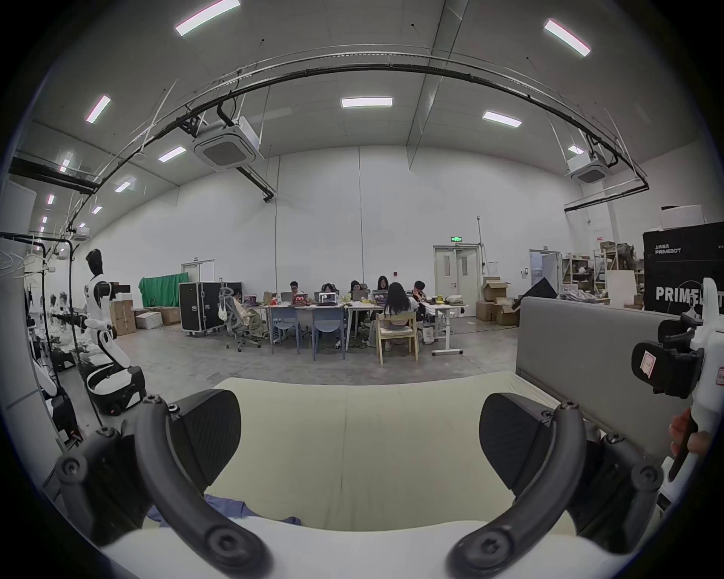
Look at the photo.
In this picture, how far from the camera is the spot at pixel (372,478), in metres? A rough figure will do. Approximately 0.53 m.
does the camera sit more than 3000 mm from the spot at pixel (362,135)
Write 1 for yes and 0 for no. 1
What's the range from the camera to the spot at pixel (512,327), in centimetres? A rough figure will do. Close to 435 cm.
